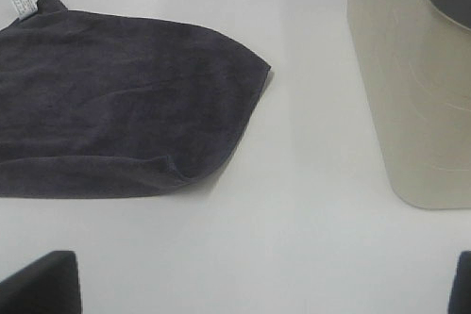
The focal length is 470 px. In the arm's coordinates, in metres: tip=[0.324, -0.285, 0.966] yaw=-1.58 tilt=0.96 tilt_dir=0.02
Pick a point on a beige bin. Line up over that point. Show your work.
Beige bin: pixel (463, 113)
Spot straight below the gripper: below the picture
Offset right in the picture ≈ 0.130 m
Offset up in the picture ≈ 0.158 m
Picture right, in the arm's axes = (cos(yaw), sin(yaw)) = (cos(-1.58), sin(-1.58)) = (-0.009, -1.000)
Picture up, in the arm's axes = (-sin(yaw), cos(yaw)) = (1.000, -0.009)
Move = offset right × picture right + offset up × picture up = 0.130 × (-0.009, -1.000) + 0.158 × (1.000, -0.009) = (0.157, -0.131) m
New position = tip + move = (0.324, -0.285) + (0.157, -0.131) = (0.481, -0.416) m
Distance to move = √(0.157² + (-0.131)²) = 0.204 m
Lined up before the move (within 0.02 m)? 0.204 ≥ 0.02, so no
